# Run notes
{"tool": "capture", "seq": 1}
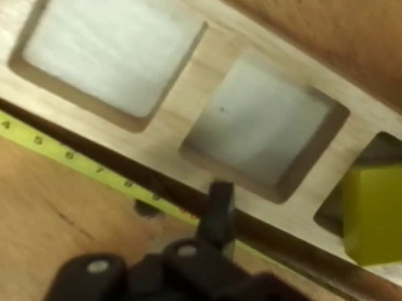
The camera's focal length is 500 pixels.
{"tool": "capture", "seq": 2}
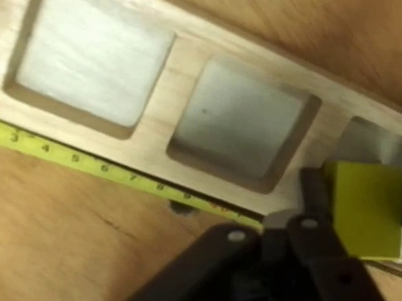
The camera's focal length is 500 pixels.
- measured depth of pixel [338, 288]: 92 mm
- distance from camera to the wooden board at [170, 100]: 161 mm
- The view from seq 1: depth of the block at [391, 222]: 151 mm
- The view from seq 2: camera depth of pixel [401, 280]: 203 mm
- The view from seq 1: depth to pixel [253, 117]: 156 mm
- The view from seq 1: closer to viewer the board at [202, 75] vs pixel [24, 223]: the board at [202, 75]
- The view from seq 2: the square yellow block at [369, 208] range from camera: 158 mm
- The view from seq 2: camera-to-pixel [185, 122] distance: 166 mm
